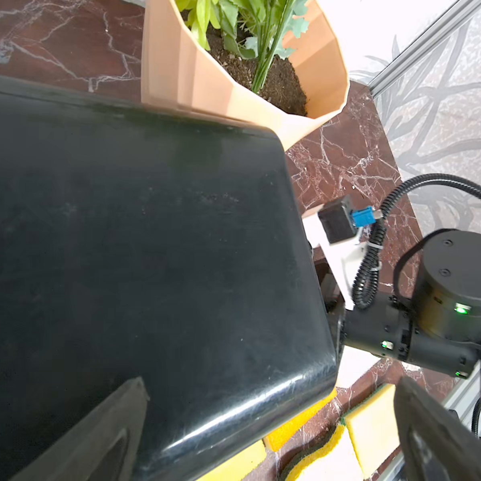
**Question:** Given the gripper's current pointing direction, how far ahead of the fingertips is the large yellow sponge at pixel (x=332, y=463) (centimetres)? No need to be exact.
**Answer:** 12 centimetres

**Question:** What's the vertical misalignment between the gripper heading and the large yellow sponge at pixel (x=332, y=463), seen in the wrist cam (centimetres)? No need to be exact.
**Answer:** 29 centimetres down

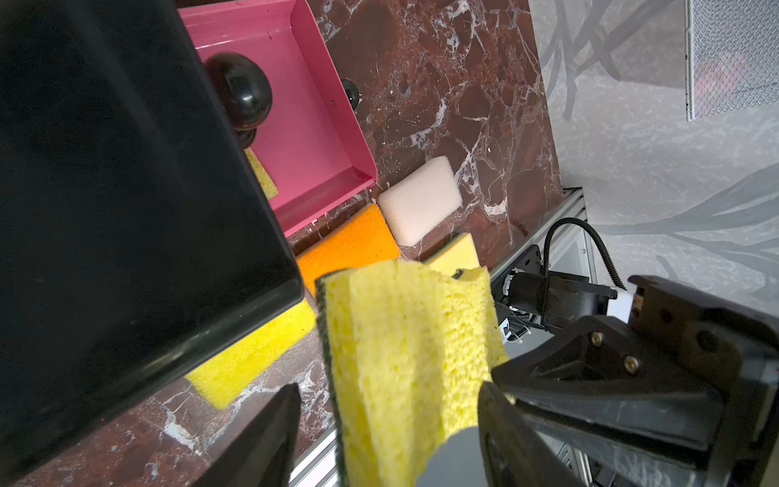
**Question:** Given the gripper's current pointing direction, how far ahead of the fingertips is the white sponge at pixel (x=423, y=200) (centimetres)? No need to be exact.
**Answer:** 28 centimetres

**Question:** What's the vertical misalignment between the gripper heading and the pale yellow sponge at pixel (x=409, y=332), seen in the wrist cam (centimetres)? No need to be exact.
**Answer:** 2 centimetres up

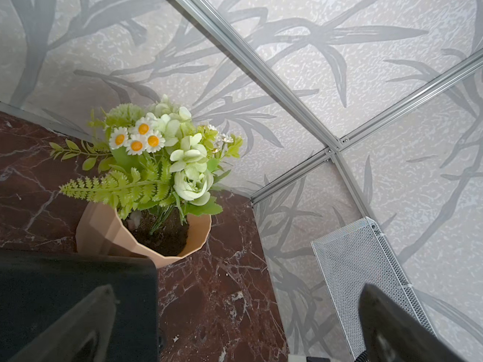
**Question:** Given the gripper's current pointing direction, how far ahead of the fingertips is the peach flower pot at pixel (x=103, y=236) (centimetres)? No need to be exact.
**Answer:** 22 centimetres

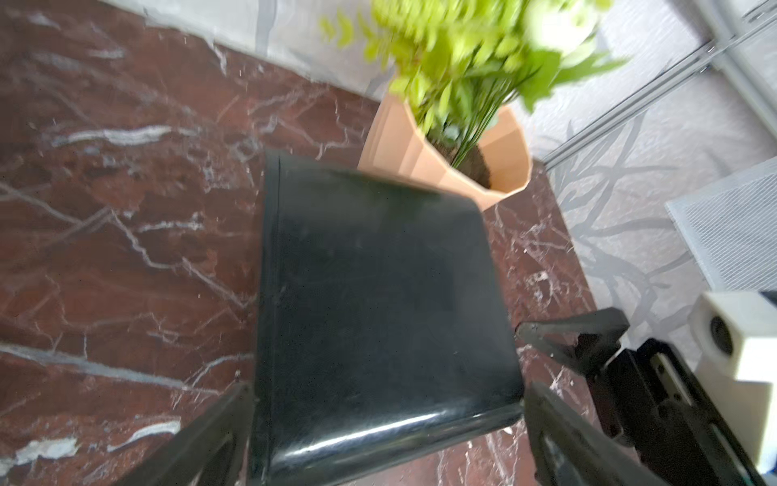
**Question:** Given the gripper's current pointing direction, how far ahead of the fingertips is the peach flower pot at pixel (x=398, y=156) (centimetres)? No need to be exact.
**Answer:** 24 centimetres

